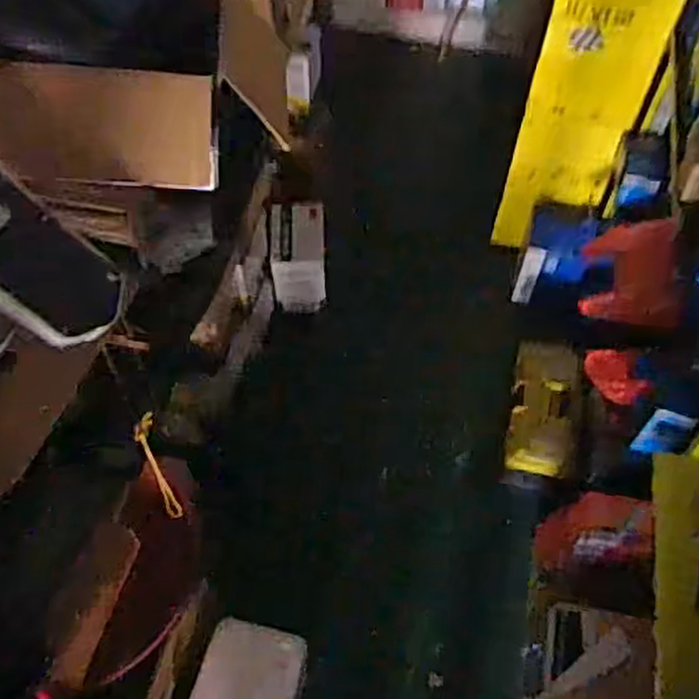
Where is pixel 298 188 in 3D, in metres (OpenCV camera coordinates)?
(-0.165, -0.512, 2.441)

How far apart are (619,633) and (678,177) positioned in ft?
3.06

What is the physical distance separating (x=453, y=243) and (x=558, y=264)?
1.266 ft

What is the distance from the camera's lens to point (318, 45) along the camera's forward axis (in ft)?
7.36

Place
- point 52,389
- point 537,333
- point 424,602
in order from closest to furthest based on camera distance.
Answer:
point 52,389, point 424,602, point 537,333

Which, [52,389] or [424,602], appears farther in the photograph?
[424,602]

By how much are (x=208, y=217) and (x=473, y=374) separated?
4.948 ft

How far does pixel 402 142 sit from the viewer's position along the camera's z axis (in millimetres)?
2566

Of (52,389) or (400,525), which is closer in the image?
(52,389)

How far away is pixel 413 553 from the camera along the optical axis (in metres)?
2.17

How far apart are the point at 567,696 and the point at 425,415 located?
3.643 feet

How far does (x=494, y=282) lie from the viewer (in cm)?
243.6

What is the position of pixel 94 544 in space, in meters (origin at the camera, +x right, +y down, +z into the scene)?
(-0.334, 0.256, 0.956)

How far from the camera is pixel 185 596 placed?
1411 mm

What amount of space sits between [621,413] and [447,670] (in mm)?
916

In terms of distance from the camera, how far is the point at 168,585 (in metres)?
1.40

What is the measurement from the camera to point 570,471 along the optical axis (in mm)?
1931

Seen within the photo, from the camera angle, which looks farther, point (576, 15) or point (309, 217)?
point (309, 217)

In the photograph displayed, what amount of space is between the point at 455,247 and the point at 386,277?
0.26 m

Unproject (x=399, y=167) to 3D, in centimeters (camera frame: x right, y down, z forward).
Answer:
(16.9, -61.3, 258.0)

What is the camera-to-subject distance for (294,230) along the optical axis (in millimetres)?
2190

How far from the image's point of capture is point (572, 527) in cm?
166.5

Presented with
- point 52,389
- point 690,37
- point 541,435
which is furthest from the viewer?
point 541,435
